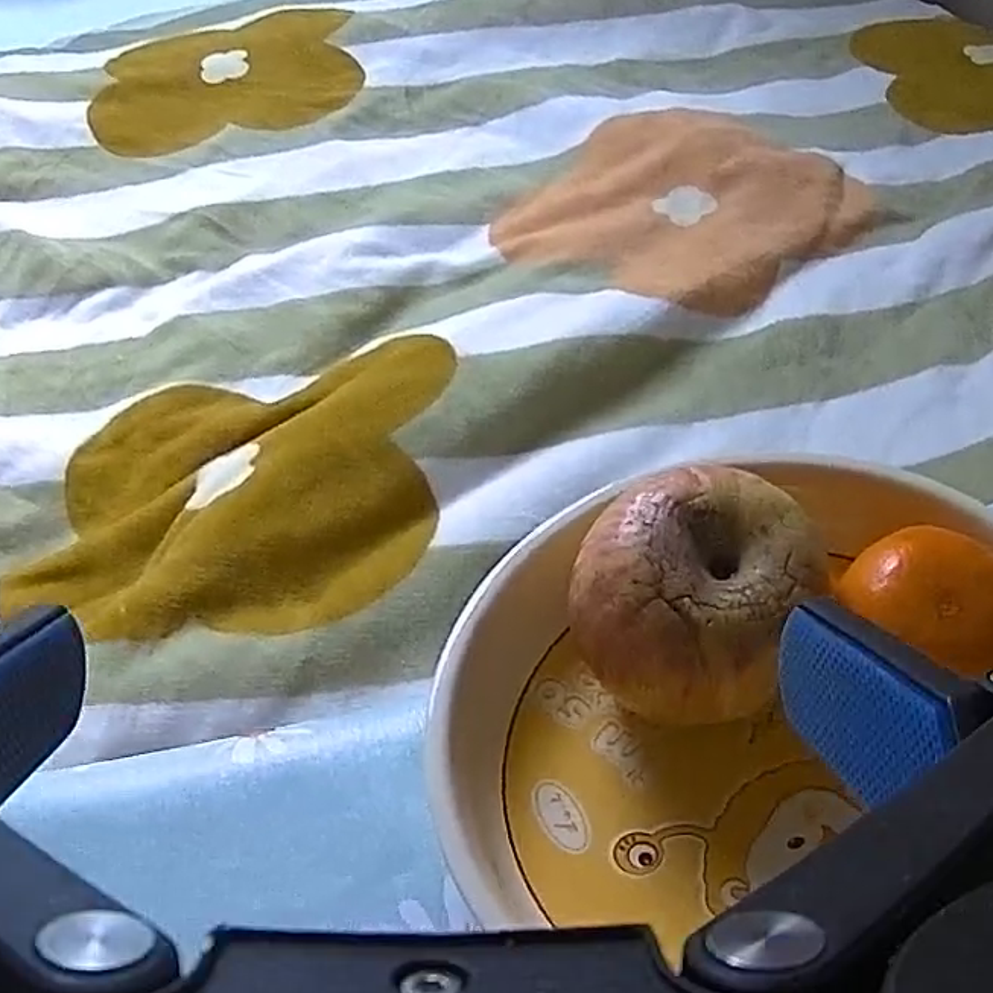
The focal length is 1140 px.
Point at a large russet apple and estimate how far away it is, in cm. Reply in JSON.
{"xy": [689, 577], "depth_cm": 27.9}
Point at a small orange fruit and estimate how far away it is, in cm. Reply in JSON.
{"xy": [925, 583], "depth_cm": 28.3}
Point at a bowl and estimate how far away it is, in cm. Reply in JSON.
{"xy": [571, 809], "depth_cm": 29.1}
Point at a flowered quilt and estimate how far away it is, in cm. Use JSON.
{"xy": [216, 329], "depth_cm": 78.9}
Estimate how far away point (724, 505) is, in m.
0.292
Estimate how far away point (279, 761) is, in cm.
32.0
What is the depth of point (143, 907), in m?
0.284
